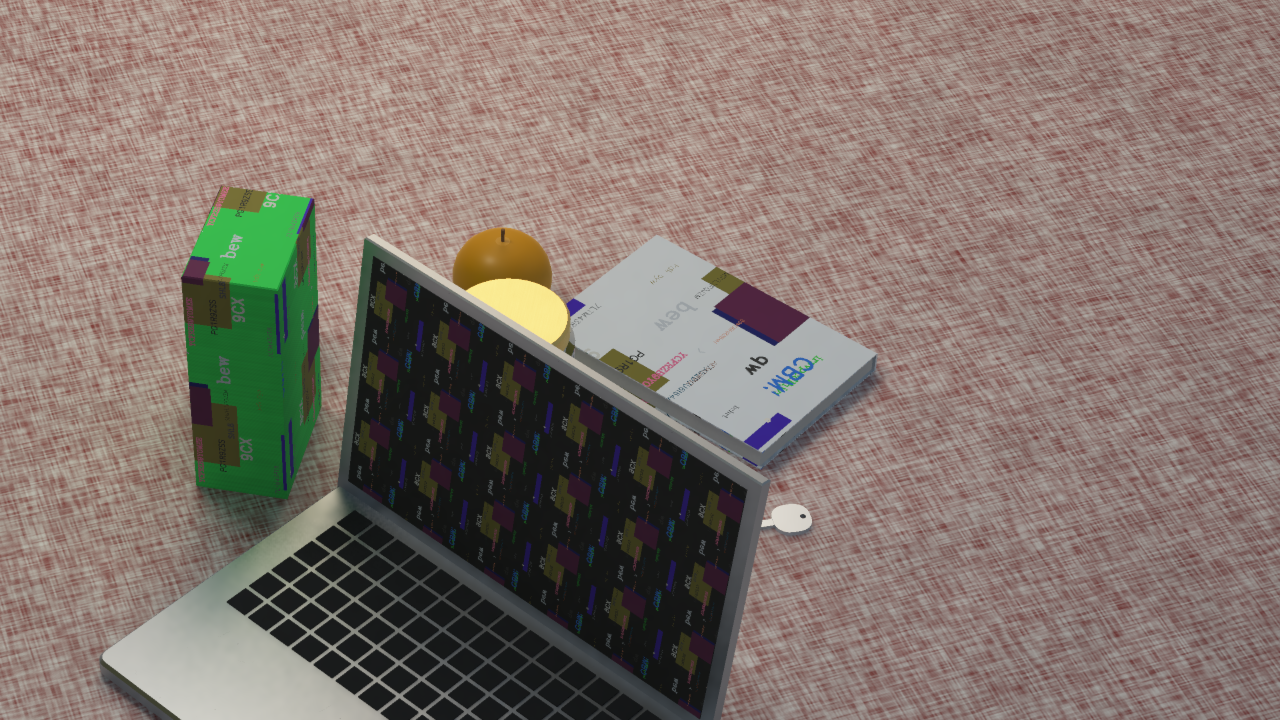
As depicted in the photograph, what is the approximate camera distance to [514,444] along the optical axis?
1856 millimetres

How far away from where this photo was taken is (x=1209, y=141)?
91.27 inches

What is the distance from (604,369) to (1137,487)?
0.36 m

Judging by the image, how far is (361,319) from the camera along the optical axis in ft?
6.26

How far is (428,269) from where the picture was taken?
6.098ft

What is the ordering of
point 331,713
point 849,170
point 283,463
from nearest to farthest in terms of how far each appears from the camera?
point 331,713 < point 283,463 < point 849,170

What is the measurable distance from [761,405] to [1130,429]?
25.0 centimetres

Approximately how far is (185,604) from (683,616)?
12.50 inches

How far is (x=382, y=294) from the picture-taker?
74.24 inches

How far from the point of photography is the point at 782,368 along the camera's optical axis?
2.08 m

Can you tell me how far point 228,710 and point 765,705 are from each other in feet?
1.06

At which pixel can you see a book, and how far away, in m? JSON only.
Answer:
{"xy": [713, 350], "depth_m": 2.093}

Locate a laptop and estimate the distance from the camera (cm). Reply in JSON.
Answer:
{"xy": [473, 545], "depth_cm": 191.7}

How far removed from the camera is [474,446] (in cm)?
188.1

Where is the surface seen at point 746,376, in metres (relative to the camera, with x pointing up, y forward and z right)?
(-0.011, 2.075, 0.071)

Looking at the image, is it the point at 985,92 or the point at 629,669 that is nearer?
the point at 629,669

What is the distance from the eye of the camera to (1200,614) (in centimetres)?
194.9

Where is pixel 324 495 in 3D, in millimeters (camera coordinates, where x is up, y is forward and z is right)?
(-87, 1995, -204)

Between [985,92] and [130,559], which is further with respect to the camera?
[985,92]
